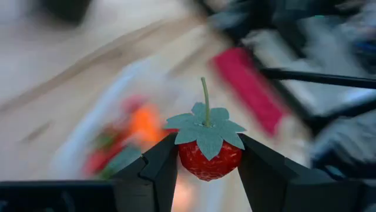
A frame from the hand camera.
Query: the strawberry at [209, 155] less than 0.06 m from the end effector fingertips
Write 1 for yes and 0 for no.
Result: 1
